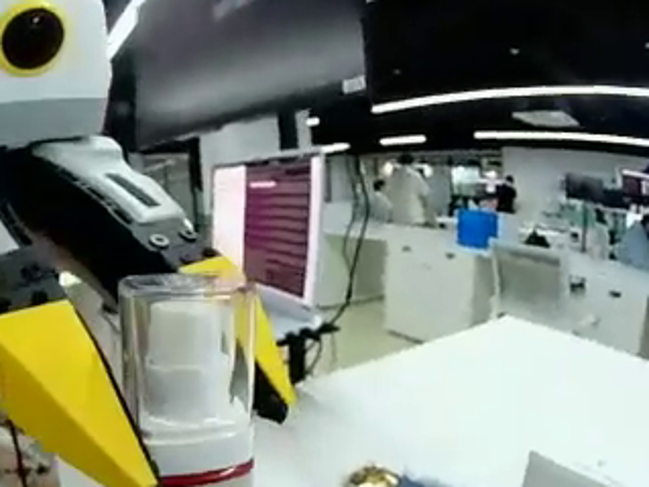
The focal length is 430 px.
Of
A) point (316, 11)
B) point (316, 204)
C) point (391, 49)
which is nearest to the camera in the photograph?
point (316, 11)

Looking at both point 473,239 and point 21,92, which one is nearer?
point 21,92

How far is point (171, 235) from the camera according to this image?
4.98 inches

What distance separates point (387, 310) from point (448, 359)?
240.9 centimetres

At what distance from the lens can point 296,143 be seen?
29.00 inches

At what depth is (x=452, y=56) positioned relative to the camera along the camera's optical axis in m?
4.168

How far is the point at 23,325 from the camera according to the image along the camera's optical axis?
0.235 ft

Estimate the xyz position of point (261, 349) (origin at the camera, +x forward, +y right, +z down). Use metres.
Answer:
(0.106, -0.016, 0.027)

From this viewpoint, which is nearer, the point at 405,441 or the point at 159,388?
the point at 159,388

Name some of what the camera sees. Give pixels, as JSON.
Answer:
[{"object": "clear-capped bottle", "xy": [188, 481]}]

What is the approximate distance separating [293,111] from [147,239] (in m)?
0.467

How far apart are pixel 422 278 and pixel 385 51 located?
2587mm

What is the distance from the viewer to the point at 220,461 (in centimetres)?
7.8

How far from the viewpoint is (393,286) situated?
3.171 metres

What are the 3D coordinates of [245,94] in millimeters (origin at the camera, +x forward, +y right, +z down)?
(596, -101, -218)

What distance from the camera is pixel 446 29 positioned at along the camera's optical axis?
3630 millimetres

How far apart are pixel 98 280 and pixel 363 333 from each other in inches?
127.70

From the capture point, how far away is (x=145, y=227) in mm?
125
